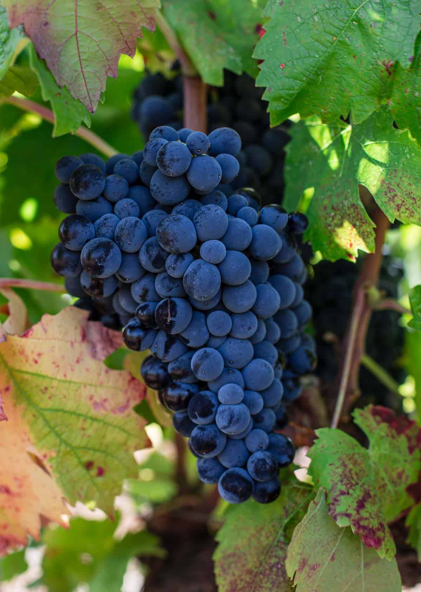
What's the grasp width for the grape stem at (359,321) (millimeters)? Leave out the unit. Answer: 10
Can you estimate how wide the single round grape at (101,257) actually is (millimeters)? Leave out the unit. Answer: 16
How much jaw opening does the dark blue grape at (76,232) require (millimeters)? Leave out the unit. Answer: 14
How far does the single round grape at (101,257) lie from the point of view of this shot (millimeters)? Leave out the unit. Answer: 325
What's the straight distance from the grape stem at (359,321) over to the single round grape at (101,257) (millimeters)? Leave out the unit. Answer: 181
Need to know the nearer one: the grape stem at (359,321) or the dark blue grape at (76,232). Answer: dark blue grape
